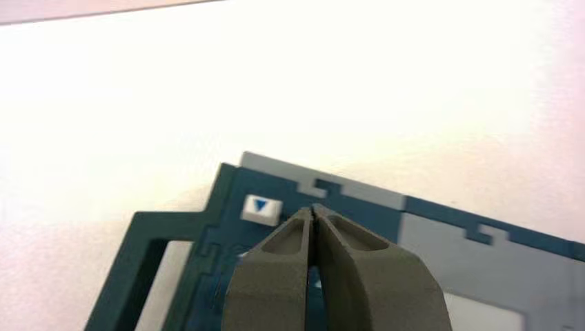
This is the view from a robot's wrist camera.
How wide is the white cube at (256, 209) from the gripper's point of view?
0.014 meters
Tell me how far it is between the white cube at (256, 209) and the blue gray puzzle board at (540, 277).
0.161 meters
